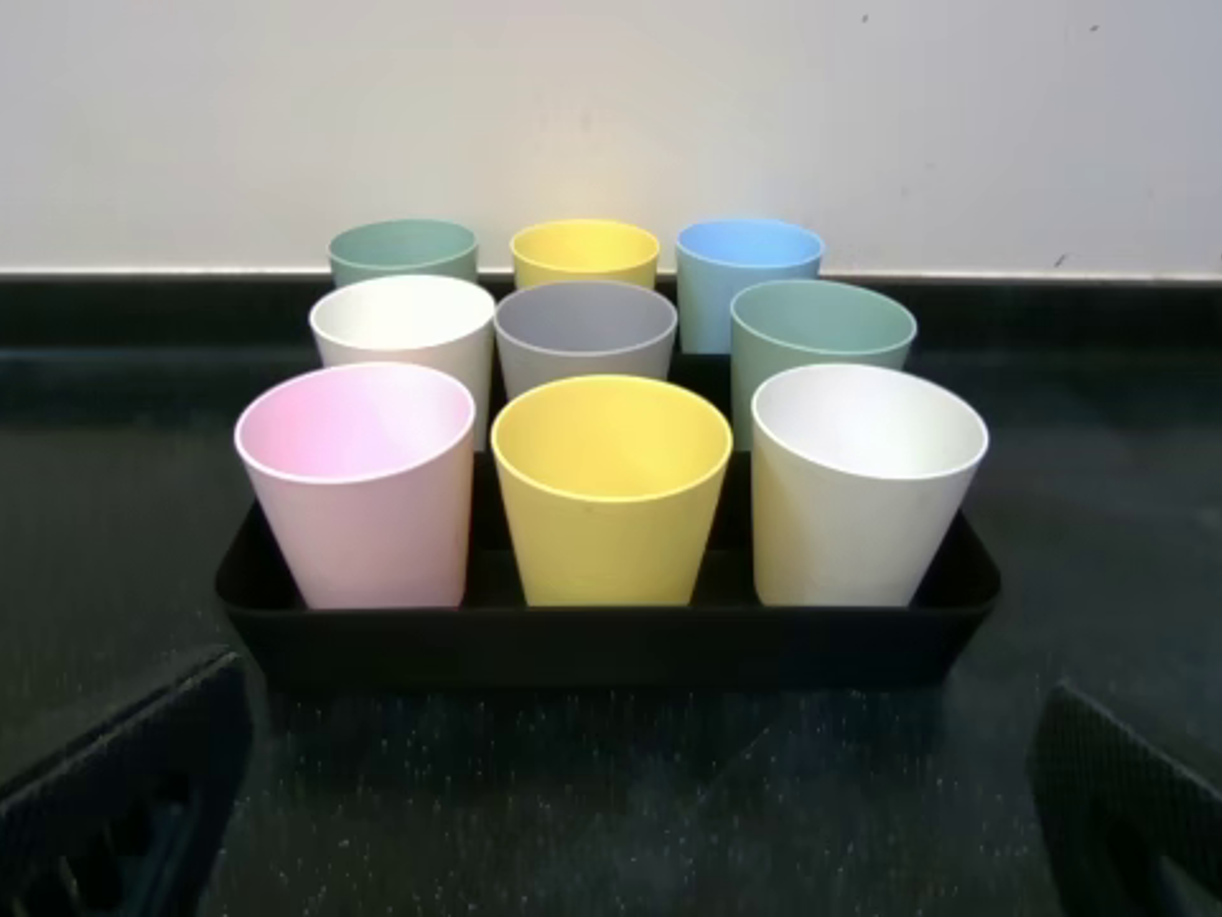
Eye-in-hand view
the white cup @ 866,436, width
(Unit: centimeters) 6.4 cm.
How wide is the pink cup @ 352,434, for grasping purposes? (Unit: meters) 0.065 m.
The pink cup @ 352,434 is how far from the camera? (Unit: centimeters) 29.1 cm.
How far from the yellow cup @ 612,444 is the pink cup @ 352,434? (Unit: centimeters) 9.2 cm.
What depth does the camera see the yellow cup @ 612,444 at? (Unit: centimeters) 29.7 cm.
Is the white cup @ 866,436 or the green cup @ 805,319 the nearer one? The white cup.
